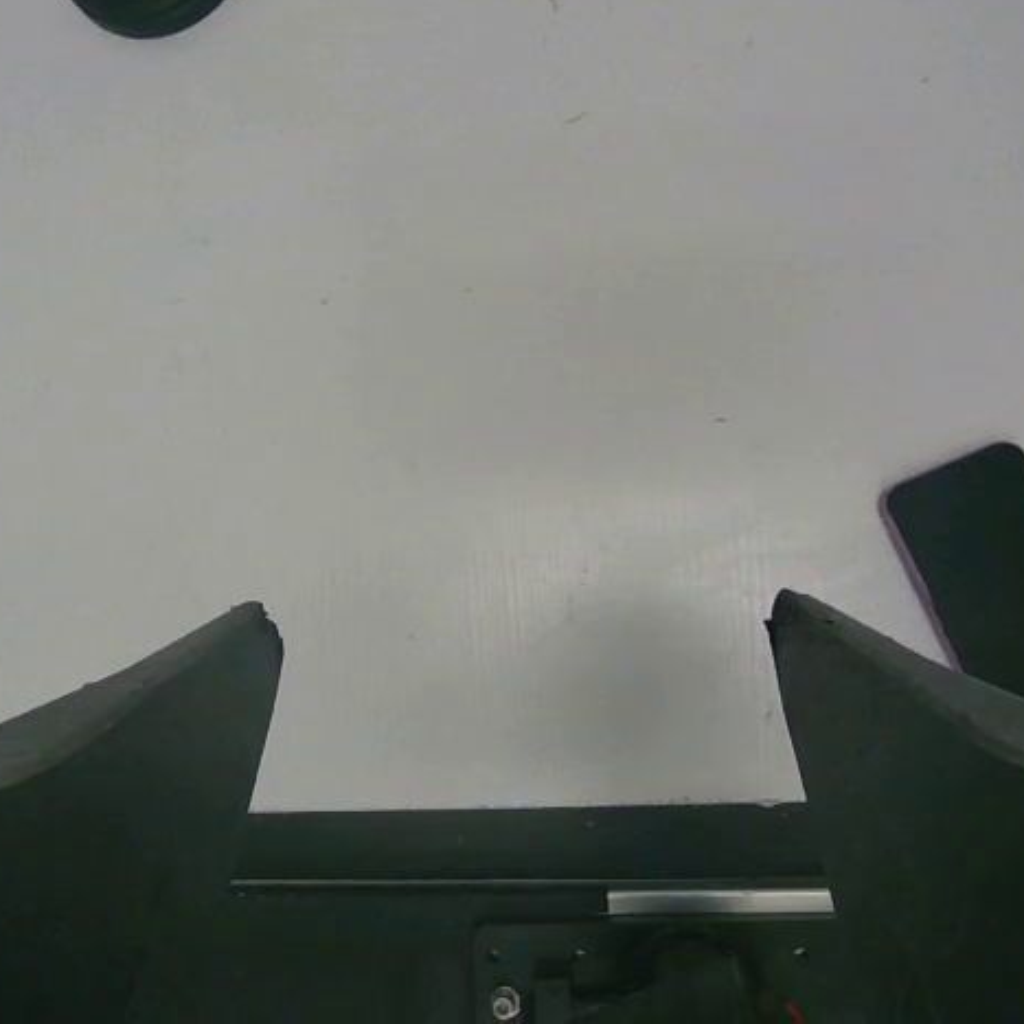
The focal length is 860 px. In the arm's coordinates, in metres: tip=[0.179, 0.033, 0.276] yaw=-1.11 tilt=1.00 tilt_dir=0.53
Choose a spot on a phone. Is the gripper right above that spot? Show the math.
Phone: pixel (1018, 608)
Going straight down, the gripper lands at: (592, 607)
Error right in the picture: about 0.194 m
Error up in the picture: about -0.001 m
Picture right, in the arm's axes = (cos(yaw), sin(yaw)) = (cos(-1.11), sin(-1.11)) = (0.445, -0.896)
Picture up, in the arm's axes = (-sin(yaw), cos(yaw)) = (0.896, 0.445)
Move = error right * picture right + error up * picture up = 0.194 * (0.445, -0.896) + (-0.001) * (0.896, 0.445) = (0.085, -0.174) m
Goal = tip + move = (0.179, 0.033) + (0.085, -0.174) = (0.264, -0.141) m
Length of the move = sqrt(0.085^2 + (-0.174)^2) = 0.194 m
Lined up (within 0.02 m)? 0.194 >= 0.02, so no
